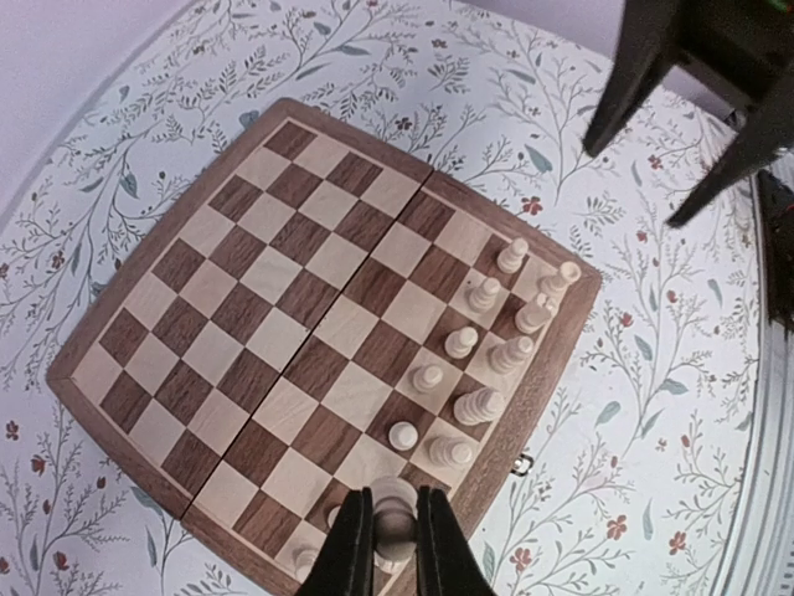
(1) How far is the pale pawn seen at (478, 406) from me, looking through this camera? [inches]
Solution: 8.9 inches.
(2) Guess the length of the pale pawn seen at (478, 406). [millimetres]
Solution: 30 millimetres.
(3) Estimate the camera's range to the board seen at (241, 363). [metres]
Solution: 0.237 metres.
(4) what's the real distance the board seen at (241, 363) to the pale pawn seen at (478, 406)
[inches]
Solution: 5.5 inches.
